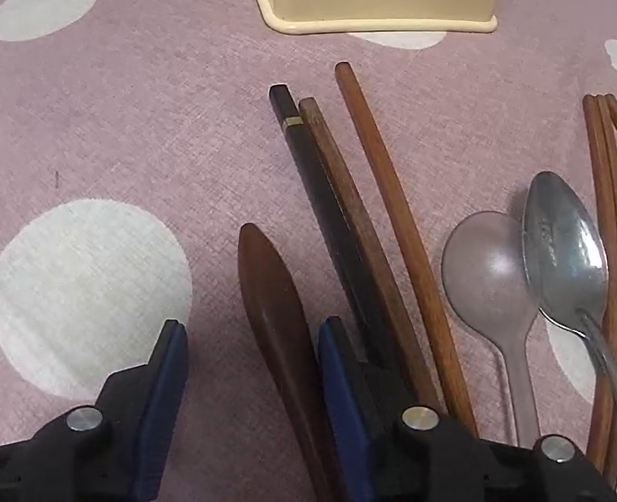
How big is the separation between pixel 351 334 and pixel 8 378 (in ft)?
0.34

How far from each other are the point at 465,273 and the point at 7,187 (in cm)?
16.2

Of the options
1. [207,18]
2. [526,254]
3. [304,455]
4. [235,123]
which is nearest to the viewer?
[304,455]

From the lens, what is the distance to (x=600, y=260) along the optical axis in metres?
0.14

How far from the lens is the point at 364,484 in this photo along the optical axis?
71 millimetres

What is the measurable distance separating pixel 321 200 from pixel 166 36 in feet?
0.39

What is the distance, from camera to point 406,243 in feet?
0.49

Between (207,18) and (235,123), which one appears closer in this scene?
(235,123)

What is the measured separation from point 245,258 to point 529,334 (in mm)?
95

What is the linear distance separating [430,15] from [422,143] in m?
0.09

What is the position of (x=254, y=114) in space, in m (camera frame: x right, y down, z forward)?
(-0.020, -0.053, 0.175)

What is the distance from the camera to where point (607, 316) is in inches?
5.60

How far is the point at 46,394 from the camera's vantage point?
4.49 inches

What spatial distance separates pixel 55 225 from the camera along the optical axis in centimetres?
14.2

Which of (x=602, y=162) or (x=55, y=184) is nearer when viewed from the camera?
(x=55, y=184)

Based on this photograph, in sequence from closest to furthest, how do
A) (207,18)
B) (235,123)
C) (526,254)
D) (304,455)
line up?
(304,455) → (526,254) → (235,123) → (207,18)

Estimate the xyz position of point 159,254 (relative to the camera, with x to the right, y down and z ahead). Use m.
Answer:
(-0.046, 0.002, 0.141)

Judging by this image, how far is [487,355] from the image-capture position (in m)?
0.14

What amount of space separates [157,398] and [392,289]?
0.08 metres

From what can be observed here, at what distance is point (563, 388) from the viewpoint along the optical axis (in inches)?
5.17

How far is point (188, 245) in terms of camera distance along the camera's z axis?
0.14m

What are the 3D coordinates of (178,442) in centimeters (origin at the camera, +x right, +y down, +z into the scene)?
(-3.3, 5.2, 11.4)

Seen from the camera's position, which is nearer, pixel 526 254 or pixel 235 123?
pixel 526 254
